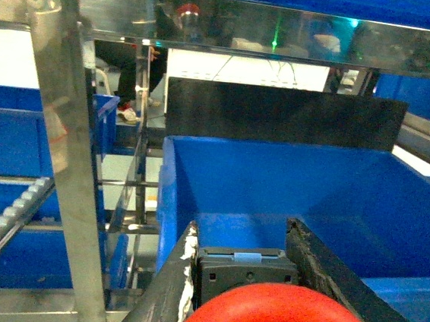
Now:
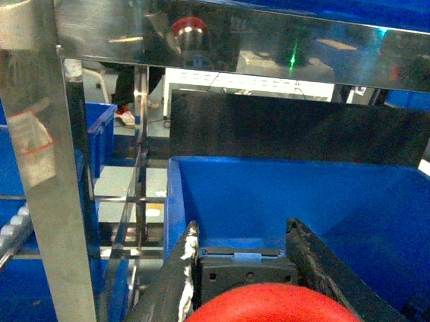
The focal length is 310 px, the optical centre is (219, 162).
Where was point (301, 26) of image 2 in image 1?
[260, 11]
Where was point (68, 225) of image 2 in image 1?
[80, 171]
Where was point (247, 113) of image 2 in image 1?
[235, 98]
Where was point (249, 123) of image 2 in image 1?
[237, 107]
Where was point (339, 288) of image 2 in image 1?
on the gripper
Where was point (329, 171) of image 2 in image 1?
[310, 153]
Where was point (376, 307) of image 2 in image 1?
on the gripper
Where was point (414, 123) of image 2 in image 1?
[388, 111]
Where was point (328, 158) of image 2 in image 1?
[310, 141]
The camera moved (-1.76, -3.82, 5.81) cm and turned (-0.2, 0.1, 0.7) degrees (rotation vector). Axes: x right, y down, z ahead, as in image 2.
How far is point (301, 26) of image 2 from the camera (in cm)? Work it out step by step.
Match in image 1: (260, 11)
Lens distortion: small
Corrected for the turn = (260, 11) rotated by (0.2, -0.1, -0.7) degrees = (258, 9)
Parallax in x = 258 - 301 = -43 px
Pixels from centre = 258 - 219 = 39 px
Depth = (focal length · move right - pixels from centre · move ahead) / parallax = (310 · (-1.76) - 39 · 5.81) / (-43) = (-545.6 - 226.59) / (-43) = -772.19 / (-43) = 18.0 cm
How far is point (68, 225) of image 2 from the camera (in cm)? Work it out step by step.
Match in image 1: (80, 171)
Lens distortion: small
Corrected for the turn = (80, 171) rotated by (0.2, -0.1, -0.7) degrees = (79, 172)
Parallax in y = 172 - 225 = -53 px
Pixels from centre = 172 - 162 = 10 px
Depth = (focal length · move down - pixels from centre · move ahead) / parallax = (310 · (-3.82) - 10 · 5.81) / (-53) = (-1184.2 - 58.1) / (-53) = -1242.3 / (-53) = 23.4 cm
